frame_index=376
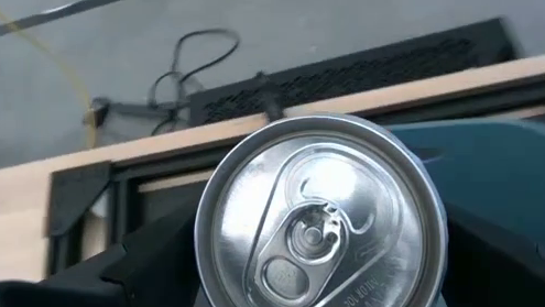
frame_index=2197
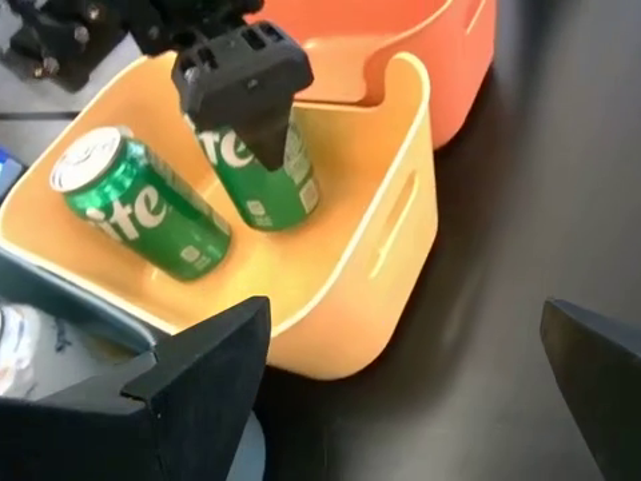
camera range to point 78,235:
355 millimeters.
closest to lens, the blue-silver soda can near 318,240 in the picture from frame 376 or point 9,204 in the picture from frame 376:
The blue-silver soda can near 318,240 in the picture from frame 376.
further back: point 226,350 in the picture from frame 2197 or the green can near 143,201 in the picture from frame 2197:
The green can near 143,201 in the picture from frame 2197.
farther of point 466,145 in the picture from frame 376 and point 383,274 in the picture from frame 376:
Point 466,145 in the picture from frame 376.
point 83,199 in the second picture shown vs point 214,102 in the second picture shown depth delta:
114 millimeters.
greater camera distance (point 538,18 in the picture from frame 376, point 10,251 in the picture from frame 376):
Point 538,18 in the picture from frame 376.
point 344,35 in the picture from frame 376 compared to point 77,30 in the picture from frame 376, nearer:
Point 344,35 in the picture from frame 376.
